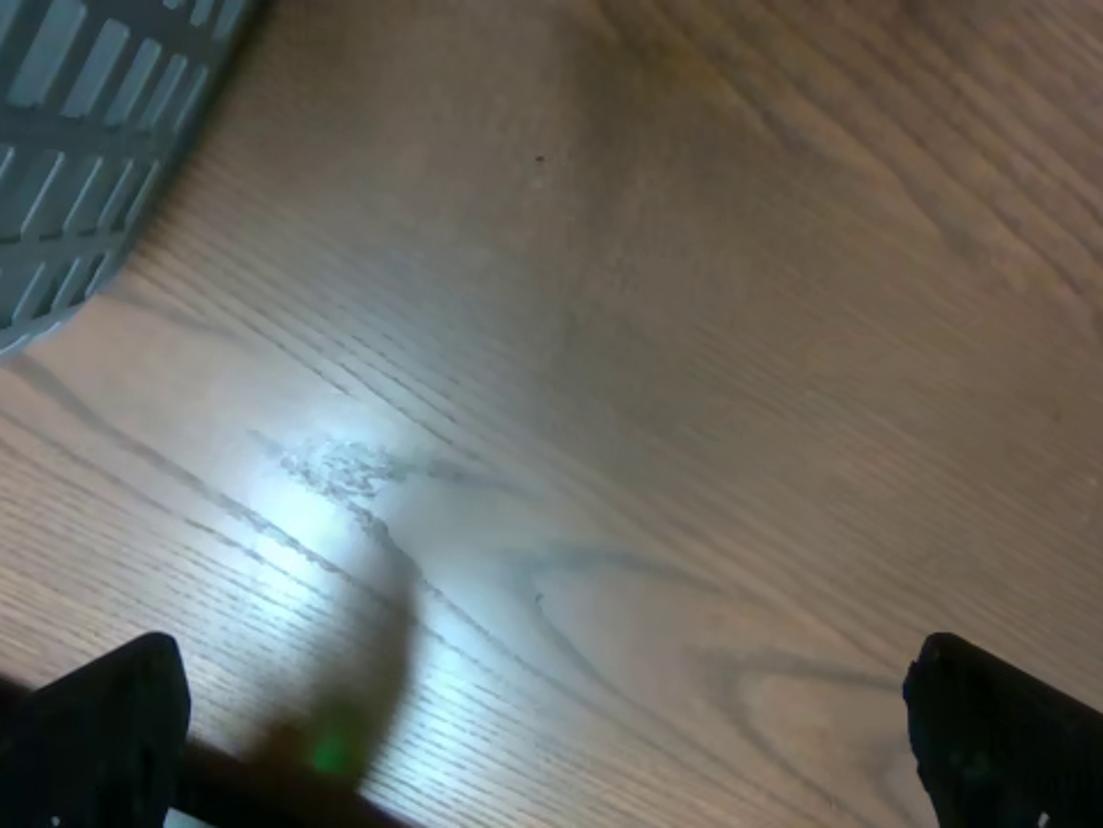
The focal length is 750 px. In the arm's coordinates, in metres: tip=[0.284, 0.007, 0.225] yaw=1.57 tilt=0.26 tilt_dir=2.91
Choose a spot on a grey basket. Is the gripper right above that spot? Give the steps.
Grey basket: at (1, 111)
Going straight down, the gripper lands at: (505, 382)
Offset right in the image ≈ -0.111 m
Offset up in the image ≈ 0.082 m
Image right, in the arm's axes = (cos(yaw), sin(yaw)) = (cos(1.57), sin(1.57)) = (0.001, 1.000)
Image up, in the arm's axes = (-sin(yaw), cos(yaw)) = (-1.000, 0.001)
Move = offset right × image right + offset up × image up = -0.111 × (0.001, 1.000) + 0.082 × (-1.000, 0.001) = (-0.082, -0.111) m
Target = tip + move = (0.284, 0.007) + (-0.082, -0.111) = (0.202, -0.104) m
Distance to move = √((-0.082)² + (-0.111)²) = 0.138 m
Lined up (within 0.02 m)? 0.138 ≥ 0.02, so no
